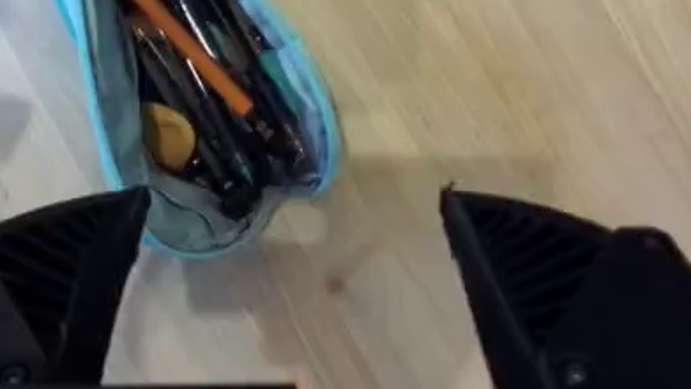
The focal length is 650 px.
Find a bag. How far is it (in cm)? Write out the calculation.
Location: (193, 232)
Edges: (82, 68), (273, 10)
Size in pixels = sqrt((273 - 82)^2 + (68 - 10)^2) = 200 px
True size: about 9.1 cm
Distance = focal length * true size / size in pixels = 650 * 9.1 / 200 = 29.6 cm
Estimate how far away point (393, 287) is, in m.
0.38
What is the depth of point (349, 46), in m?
0.39
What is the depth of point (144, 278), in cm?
38.8
